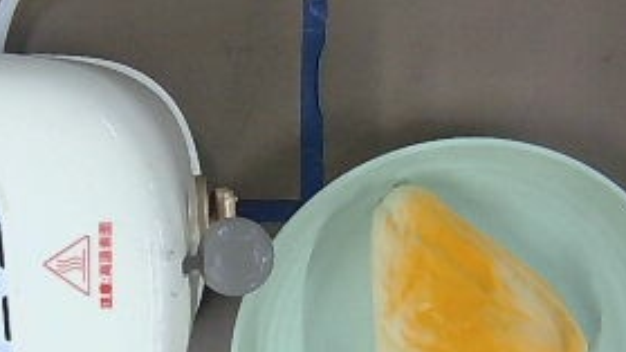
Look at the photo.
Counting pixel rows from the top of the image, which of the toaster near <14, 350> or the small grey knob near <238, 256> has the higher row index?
the toaster
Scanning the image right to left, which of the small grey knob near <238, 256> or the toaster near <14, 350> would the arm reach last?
the toaster
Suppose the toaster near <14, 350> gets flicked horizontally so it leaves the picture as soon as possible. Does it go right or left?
left
